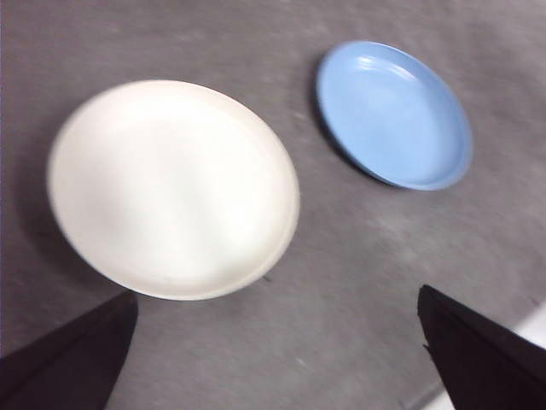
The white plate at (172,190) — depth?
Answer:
34.3 cm from the camera.
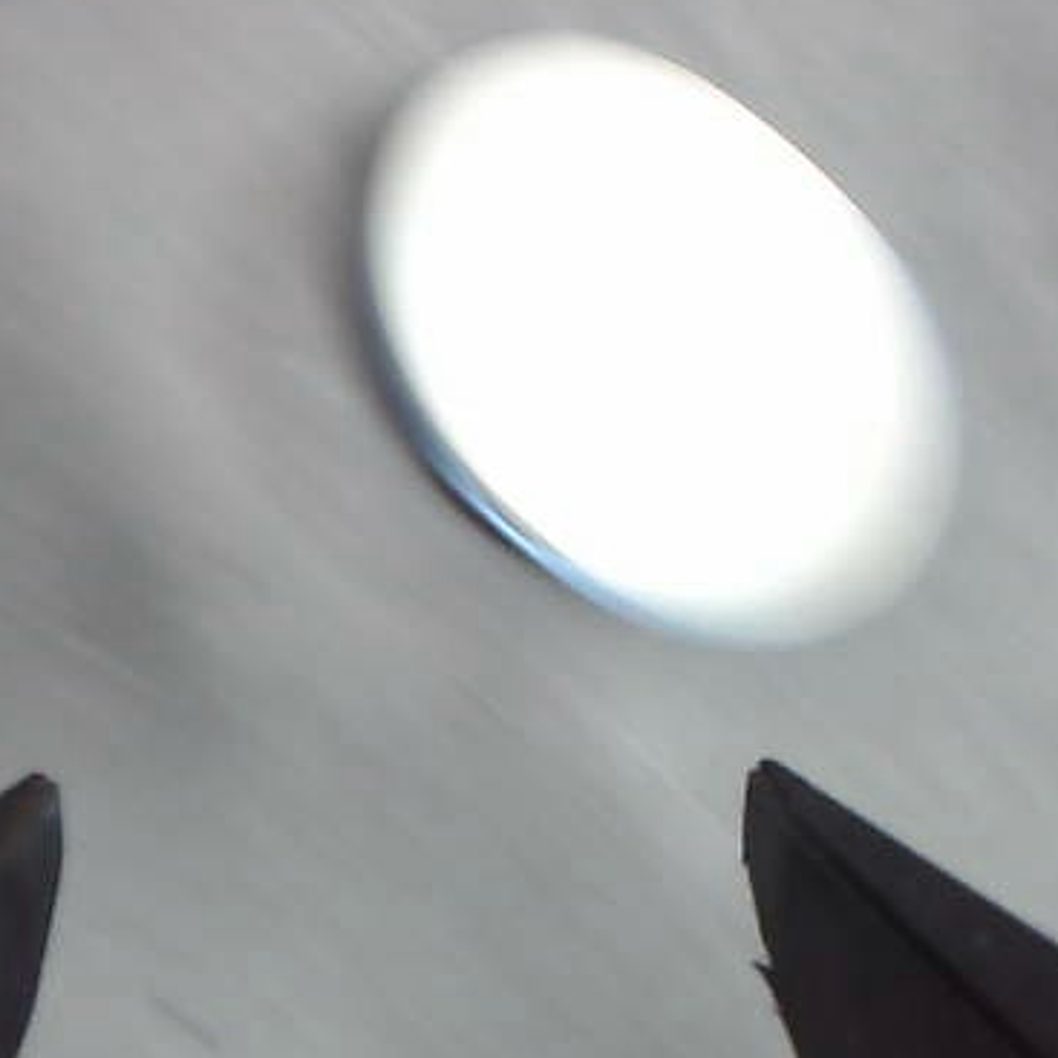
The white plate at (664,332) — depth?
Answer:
46.0 cm from the camera.
